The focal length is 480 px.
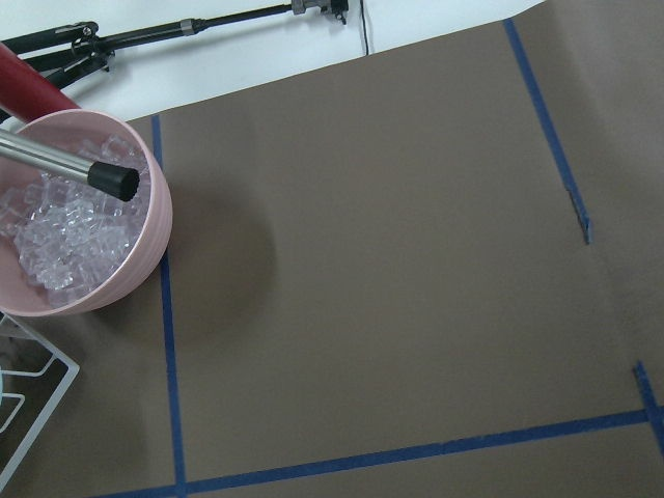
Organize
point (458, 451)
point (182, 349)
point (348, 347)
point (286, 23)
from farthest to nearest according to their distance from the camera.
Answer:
point (286, 23), point (182, 349), point (348, 347), point (458, 451)

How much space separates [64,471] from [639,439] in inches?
19.33

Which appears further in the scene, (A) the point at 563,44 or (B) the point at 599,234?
(A) the point at 563,44

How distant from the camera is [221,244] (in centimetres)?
47.5

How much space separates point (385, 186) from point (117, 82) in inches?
14.88

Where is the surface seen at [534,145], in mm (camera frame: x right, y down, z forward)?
(186, -98, 443)

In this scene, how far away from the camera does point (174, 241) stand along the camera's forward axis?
0.485 meters

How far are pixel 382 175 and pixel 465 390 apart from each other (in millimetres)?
208

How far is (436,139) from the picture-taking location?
1.518ft

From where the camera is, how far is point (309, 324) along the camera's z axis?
1.434 feet

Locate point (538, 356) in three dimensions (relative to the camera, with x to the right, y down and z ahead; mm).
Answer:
(169, 86, 395)

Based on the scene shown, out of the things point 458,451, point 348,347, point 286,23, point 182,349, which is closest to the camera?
point 458,451

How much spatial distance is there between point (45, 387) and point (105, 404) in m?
0.064

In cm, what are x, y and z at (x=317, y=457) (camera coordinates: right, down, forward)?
(-1.2, 17.2, 40.6)

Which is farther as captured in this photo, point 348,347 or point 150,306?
point 150,306

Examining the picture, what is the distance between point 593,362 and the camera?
1.268ft

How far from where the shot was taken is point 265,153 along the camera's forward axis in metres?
0.493

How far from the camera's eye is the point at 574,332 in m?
0.395

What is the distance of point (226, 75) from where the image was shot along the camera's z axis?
1.886 feet

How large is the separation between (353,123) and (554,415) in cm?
31.8

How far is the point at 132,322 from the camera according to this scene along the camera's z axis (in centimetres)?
47.0

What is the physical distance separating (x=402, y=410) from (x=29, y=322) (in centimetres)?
38.1

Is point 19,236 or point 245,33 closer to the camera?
point 19,236
